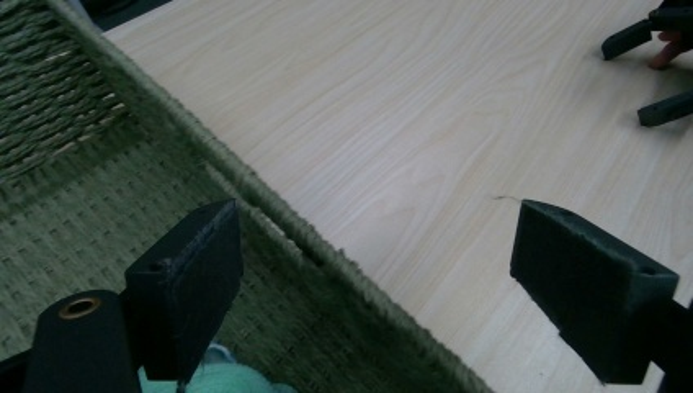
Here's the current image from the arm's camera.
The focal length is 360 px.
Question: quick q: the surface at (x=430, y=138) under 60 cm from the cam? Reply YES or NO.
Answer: YES

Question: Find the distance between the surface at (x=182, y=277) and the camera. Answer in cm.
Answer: Around 6.7 cm.

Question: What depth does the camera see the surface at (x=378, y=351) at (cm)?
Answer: Close to 16.9 cm.

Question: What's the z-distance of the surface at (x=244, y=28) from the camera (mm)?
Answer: Depth: 378 mm.

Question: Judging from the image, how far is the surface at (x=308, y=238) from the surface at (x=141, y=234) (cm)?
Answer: ~17.8 cm

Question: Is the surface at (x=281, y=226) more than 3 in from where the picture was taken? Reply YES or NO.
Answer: YES

